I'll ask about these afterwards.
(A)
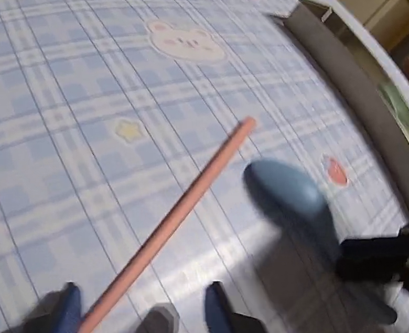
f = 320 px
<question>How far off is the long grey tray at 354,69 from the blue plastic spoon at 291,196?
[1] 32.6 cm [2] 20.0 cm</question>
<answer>[2] 20.0 cm</answer>
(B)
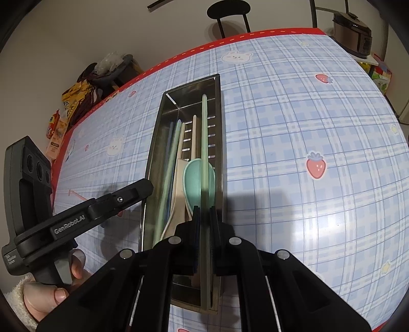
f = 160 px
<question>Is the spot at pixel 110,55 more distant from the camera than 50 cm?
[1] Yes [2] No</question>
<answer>[1] Yes</answer>
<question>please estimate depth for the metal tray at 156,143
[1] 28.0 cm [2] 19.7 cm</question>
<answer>[2] 19.7 cm</answer>
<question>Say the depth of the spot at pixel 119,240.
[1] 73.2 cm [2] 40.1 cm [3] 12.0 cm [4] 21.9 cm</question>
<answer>[4] 21.9 cm</answer>
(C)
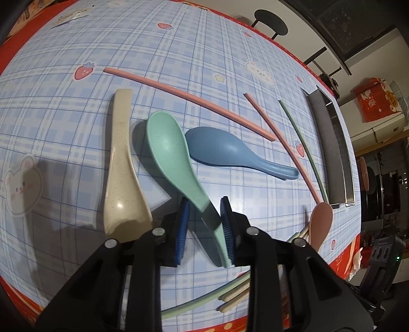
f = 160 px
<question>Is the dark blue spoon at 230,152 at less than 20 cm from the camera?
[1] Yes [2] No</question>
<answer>[1] Yes</answer>
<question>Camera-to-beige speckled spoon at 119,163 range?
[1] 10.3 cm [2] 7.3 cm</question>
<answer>[1] 10.3 cm</answer>
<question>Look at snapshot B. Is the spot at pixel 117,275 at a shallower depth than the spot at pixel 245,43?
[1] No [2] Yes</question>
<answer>[2] Yes</answer>
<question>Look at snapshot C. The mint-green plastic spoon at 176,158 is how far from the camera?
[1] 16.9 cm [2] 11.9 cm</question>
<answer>[2] 11.9 cm</answer>
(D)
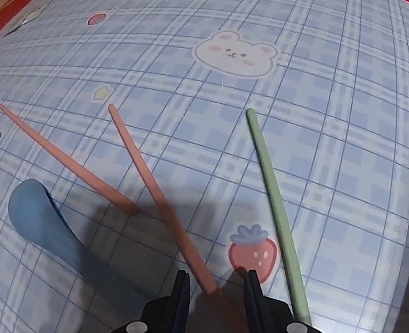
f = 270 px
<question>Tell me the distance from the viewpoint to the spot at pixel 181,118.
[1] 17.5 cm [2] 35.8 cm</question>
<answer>[1] 17.5 cm</answer>
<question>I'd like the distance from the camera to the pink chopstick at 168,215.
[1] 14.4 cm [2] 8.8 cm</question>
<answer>[1] 14.4 cm</answer>
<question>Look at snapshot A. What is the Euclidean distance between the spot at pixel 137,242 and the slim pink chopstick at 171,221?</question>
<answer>2.0 cm</answer>
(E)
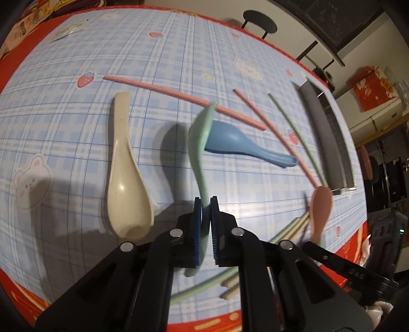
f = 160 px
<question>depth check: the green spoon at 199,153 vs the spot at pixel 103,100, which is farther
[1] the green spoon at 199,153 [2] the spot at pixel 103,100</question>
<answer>[2] the spot at pixel 103,100</answer>
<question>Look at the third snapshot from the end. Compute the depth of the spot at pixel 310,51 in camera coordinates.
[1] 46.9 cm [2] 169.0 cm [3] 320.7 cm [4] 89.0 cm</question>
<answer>[4] 89.0 cm</answer>
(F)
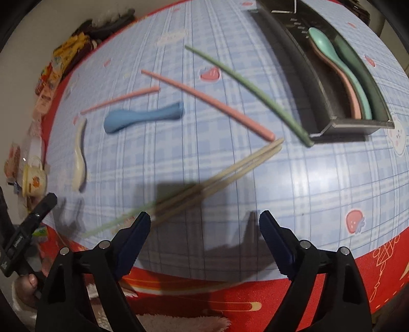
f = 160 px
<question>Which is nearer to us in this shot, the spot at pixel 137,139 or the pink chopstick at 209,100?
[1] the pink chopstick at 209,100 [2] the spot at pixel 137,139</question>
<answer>[1] the pink chopstick at 209,100</answer>
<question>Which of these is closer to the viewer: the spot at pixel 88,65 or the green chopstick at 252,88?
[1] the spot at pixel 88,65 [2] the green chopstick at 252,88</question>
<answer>[2] the green chopstick at 252,88</answer>
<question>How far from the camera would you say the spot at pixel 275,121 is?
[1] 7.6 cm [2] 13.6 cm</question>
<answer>[2] 13.6 cm</answer>
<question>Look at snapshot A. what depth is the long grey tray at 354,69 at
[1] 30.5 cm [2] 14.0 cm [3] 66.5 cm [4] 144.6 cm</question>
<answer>[1] 30.5 cm</answer>
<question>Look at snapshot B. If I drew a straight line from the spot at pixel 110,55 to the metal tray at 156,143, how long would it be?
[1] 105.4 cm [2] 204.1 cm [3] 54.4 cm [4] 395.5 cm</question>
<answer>[1] 105.4 cm</answer>
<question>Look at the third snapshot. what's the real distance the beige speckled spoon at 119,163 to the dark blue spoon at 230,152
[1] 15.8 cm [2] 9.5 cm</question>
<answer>[2] 9.5 cm</answer>
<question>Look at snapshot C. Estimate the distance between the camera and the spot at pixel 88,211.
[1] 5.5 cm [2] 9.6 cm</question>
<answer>[2] 9.6 cm</answer>
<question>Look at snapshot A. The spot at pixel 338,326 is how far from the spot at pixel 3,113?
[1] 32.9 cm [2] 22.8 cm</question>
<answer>[2] 22.8 cm</answer>
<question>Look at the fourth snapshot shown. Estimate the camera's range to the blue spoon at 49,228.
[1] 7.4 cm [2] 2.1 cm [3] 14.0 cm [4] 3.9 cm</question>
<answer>[3] 14.0 cm</answer>
